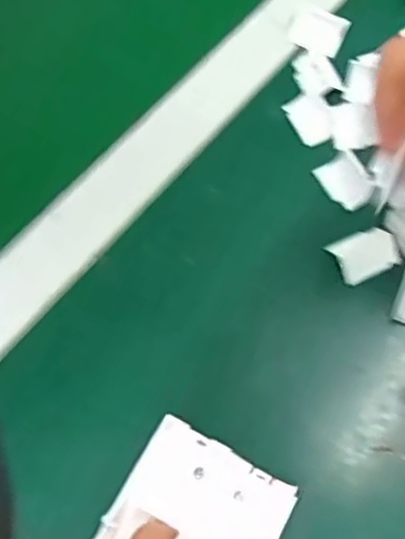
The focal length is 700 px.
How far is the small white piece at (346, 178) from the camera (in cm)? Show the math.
Edge pixels: (331, 160), (361, 207)
Real size ≈ 3.3 cm
Size in pixels = sqrt((361 - 331)^2 + (207 - 160)^2) = 56 px
Depth = focal length * real size / size in pixels = 700 * 3.3 / 56 = 41.2 cm
